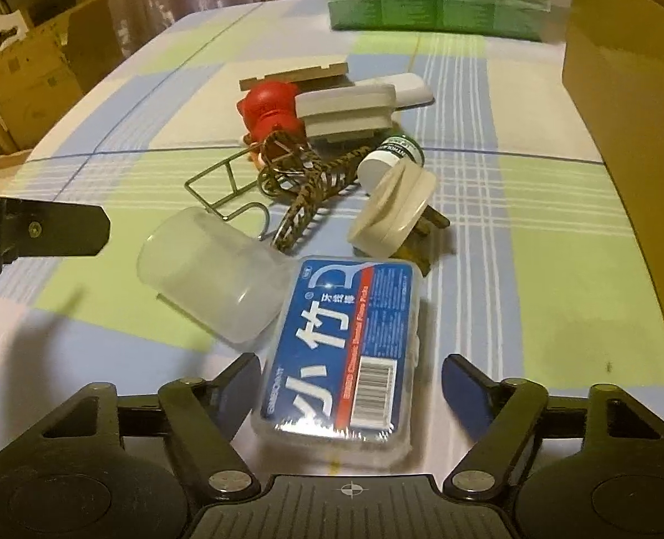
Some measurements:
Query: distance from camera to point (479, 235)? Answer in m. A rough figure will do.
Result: 0.22 metres
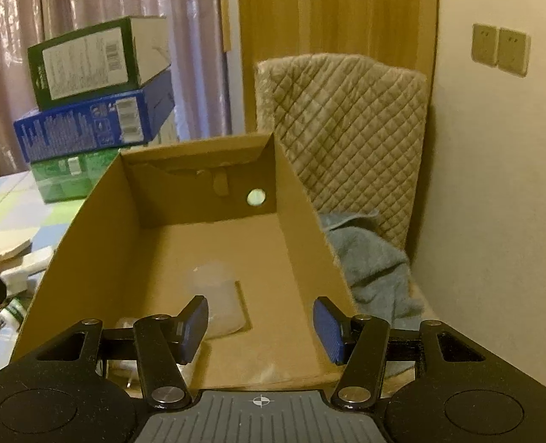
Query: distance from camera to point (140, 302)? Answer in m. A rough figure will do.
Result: 0.34 metres
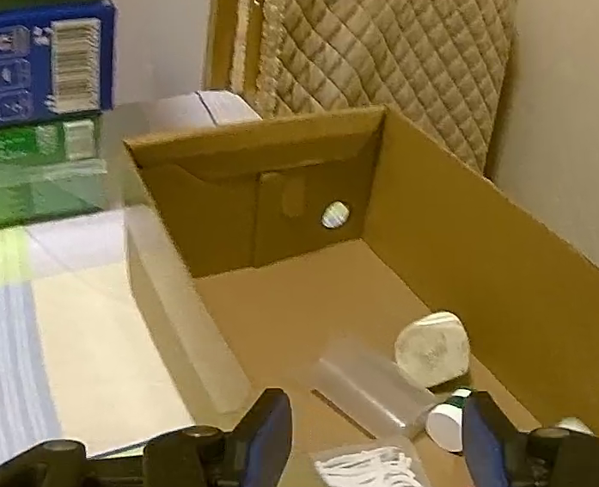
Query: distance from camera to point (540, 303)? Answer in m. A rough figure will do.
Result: 0.39 metres
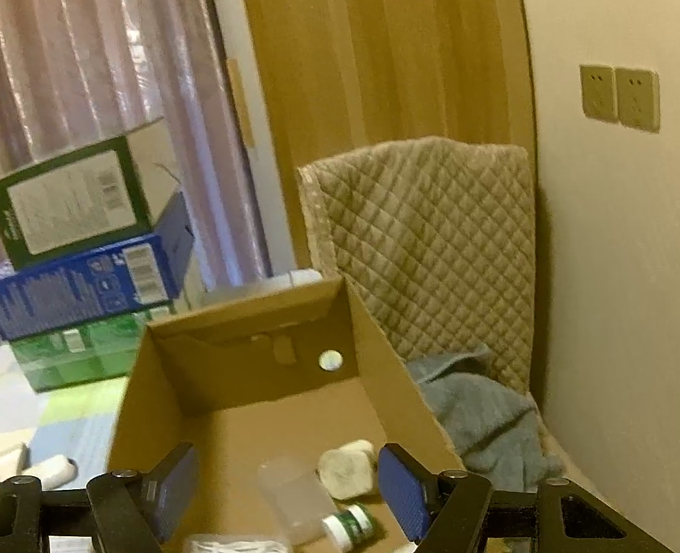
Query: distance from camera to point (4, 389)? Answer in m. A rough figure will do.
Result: 0.58 metres
